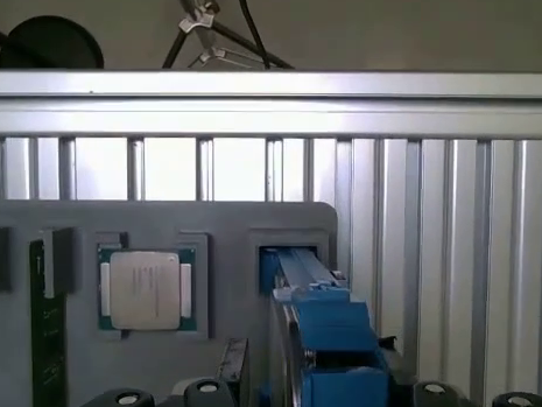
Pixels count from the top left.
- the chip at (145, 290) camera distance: 24.8cm.
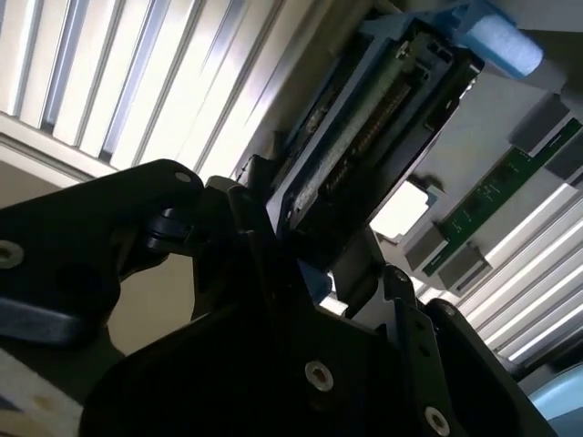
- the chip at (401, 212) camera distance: 25.8cm.
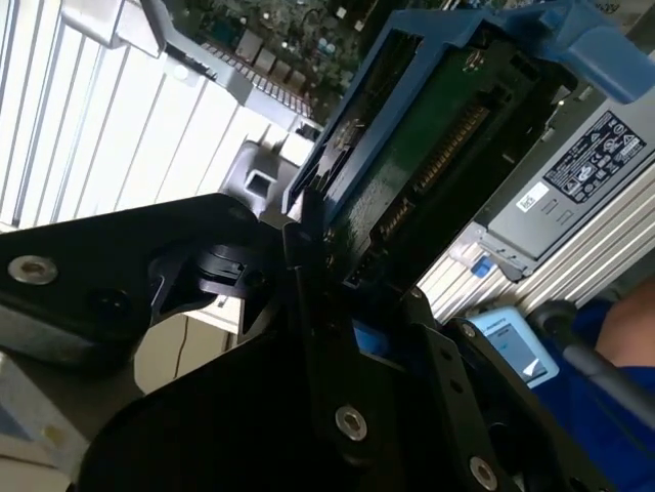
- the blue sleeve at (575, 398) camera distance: 76.4cm.
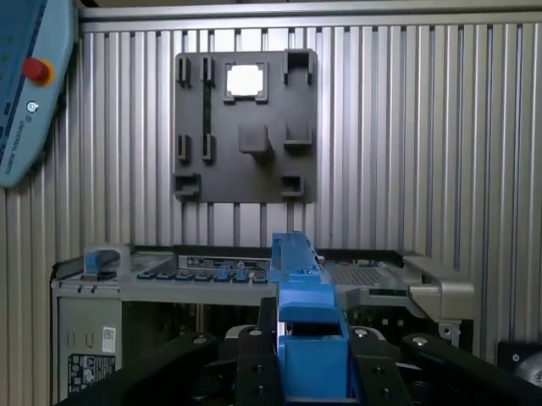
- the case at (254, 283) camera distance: 34.0cm.
